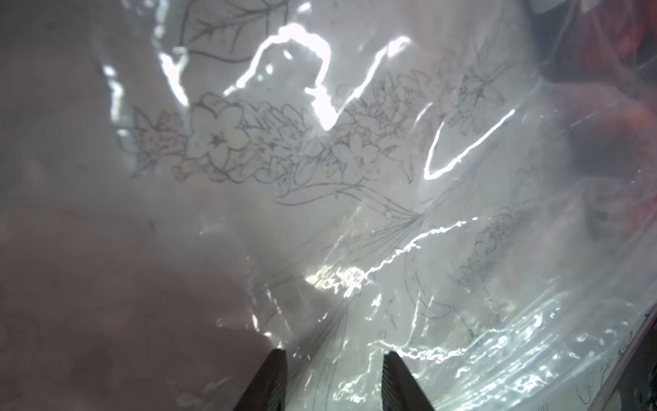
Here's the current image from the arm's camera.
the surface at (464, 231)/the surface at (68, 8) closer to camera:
The surface at (68, 8)
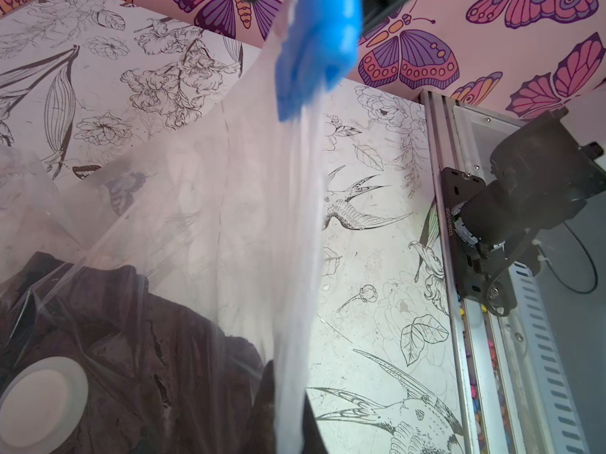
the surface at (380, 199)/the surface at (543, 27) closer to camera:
The surface at (380, 199)
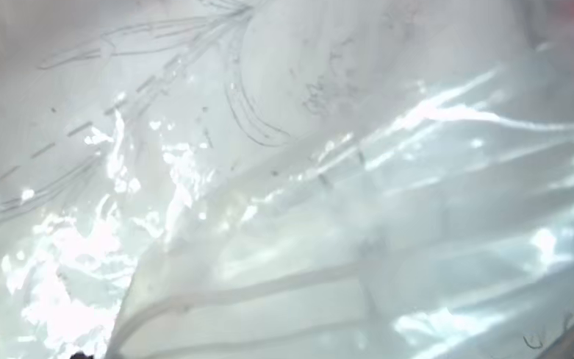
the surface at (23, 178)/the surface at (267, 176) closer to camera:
The surface at (23, 178)
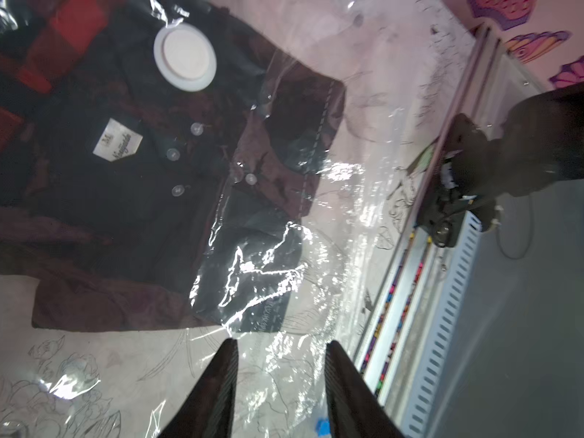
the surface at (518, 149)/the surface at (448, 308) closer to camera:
The surface at (518, 149)
